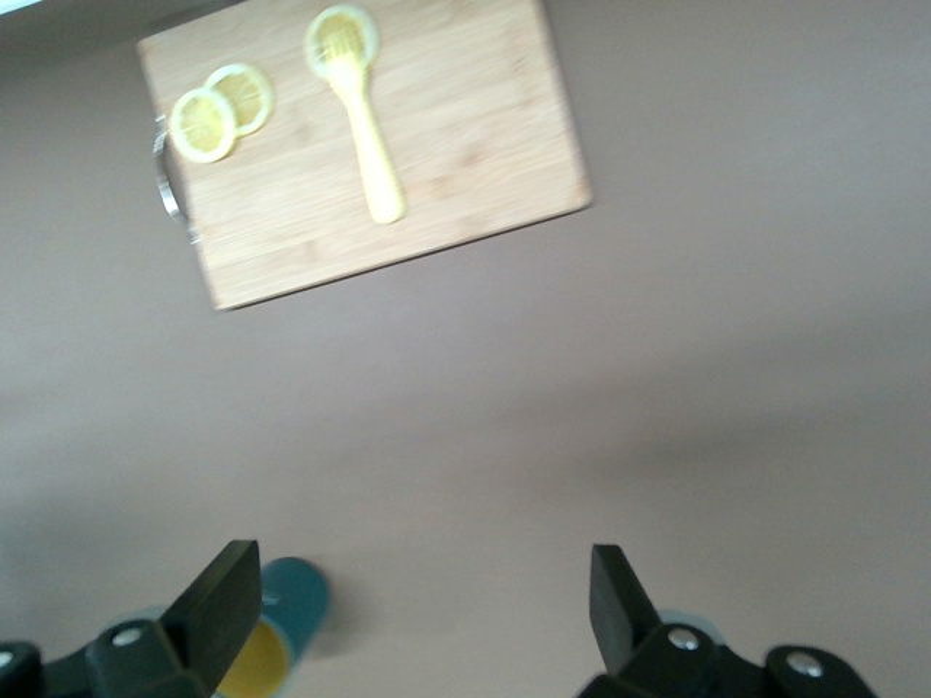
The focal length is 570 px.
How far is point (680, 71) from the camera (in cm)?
45.4
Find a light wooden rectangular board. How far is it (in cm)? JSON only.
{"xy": [473, 115], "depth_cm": 46.0}
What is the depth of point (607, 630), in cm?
13.0
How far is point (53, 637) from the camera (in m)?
0.559
